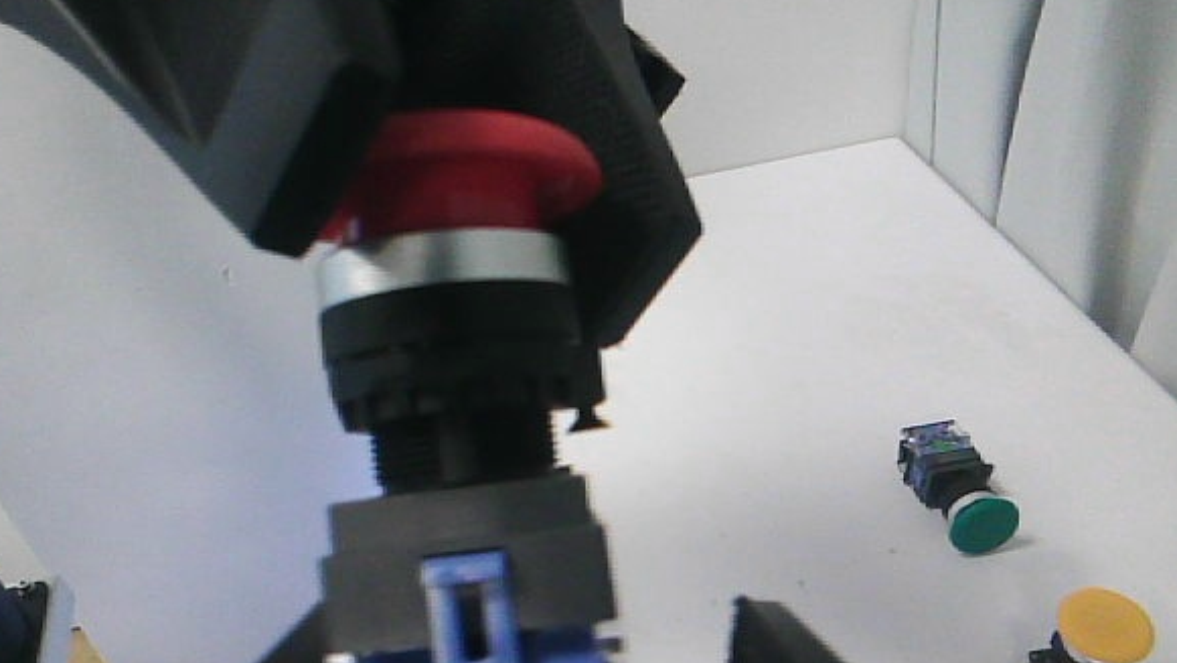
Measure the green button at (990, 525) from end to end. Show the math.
Physical span ≈ 3.6 cm
Edges: (951, 525), (1017, 525)
Span in the image = 1017 - 951 = 66 px
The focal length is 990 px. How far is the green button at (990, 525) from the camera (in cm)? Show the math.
Distance from the camera = focal length · physical span / span in the image = 990 · 3.6 / 66 = 54.0 cm
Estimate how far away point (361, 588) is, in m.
0.096
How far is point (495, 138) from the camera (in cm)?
9.4
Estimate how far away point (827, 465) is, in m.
0.623
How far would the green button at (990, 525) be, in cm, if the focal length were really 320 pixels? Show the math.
Distance from the camera = focal length · physical span / span in the image = 320 · 3.6 / 66 = 17.5 cm
